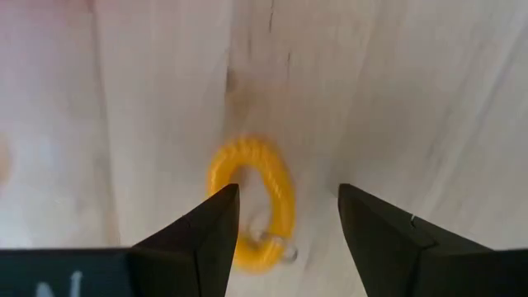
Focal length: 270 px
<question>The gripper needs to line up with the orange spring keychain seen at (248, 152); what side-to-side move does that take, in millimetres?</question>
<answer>left 17</answer>
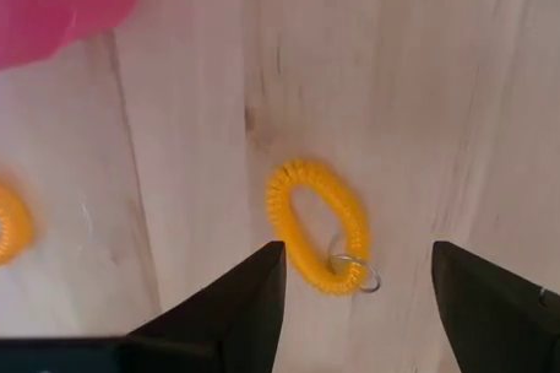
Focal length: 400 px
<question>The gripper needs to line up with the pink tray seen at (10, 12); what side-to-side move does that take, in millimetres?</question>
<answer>left 77</answer>
